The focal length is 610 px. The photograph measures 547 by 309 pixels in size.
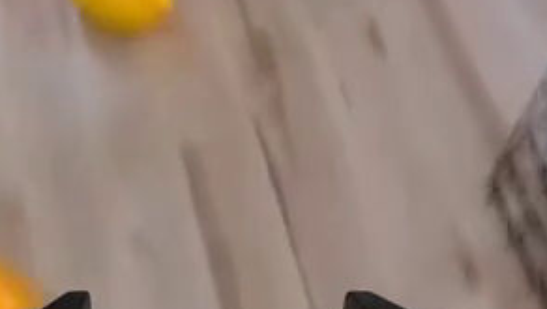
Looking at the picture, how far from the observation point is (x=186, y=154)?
0.334 m

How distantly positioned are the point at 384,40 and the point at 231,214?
0.141 m

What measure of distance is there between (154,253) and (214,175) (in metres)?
0.054

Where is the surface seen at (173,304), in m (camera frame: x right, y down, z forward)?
(-0.050, 0.075, 0.298)

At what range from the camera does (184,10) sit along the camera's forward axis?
374 mm

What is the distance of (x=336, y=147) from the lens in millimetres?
345

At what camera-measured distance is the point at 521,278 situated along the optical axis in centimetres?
32.5

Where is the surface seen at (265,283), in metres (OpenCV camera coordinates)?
(-0.005, 0.065, 0.308)

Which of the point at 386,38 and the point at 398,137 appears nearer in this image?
the point at 398,137

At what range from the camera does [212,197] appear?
1.066 feet

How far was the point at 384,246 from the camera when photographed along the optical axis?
0.324m

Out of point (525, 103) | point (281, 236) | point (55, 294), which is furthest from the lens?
point (525, 103)

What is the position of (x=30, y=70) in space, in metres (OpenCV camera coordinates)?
(-0.141, -0.050, 0.346)

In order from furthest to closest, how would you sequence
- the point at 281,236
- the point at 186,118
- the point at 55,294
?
1. the point at 186,118
2. the point at 281,236
3. the point at 55,294

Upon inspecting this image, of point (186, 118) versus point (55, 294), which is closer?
point (55, 294)

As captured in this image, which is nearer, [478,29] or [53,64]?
[53,64]

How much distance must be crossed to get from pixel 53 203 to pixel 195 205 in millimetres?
76

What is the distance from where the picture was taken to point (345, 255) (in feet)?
1.047

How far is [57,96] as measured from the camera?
341 millimetres

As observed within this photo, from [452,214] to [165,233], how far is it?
15.0 cm

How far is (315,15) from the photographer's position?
381mm

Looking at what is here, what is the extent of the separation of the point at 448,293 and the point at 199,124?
6.16 inches

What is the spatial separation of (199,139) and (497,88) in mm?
170
